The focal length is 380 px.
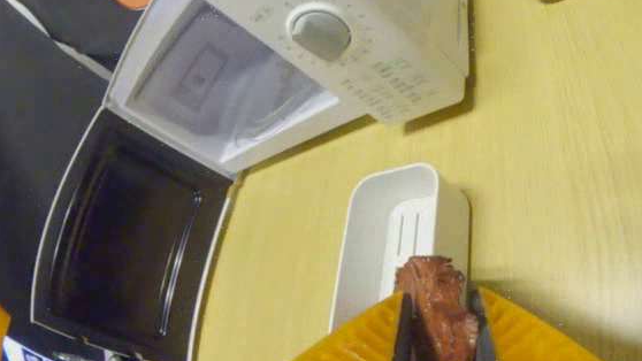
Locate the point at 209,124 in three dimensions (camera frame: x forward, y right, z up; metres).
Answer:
(0.516, -0.166, 0.087)

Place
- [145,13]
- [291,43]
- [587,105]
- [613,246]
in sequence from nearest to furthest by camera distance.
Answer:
[613,246] < [587,105] < [291,43] < [145,13]

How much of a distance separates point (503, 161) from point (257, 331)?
321mm

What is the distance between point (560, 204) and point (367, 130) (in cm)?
22.9

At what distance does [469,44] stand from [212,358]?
534mm

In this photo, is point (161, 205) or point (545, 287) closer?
point (545, 287)

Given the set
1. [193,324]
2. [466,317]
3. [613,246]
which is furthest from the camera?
[193,324]

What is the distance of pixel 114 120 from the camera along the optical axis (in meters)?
0.447

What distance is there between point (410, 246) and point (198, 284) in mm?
372

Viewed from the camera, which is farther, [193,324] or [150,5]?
[193,324]

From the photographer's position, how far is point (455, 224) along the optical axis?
20.8 cm

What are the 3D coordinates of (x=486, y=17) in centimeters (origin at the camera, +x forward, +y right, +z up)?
(31.5, 16.1, 19.2)

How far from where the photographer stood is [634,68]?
169 mm

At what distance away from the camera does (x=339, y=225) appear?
34.0 cm

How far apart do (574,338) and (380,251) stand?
147mm

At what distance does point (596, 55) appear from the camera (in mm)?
198

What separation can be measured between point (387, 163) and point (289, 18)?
0.561ft

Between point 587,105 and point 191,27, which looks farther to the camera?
point 191,27

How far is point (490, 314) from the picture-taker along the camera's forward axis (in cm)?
11.6

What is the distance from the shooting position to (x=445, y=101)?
0.883ft

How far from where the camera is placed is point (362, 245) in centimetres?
25.2

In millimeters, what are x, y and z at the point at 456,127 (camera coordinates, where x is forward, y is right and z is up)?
(283, 110, 50)

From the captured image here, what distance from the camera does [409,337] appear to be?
0.378 feet
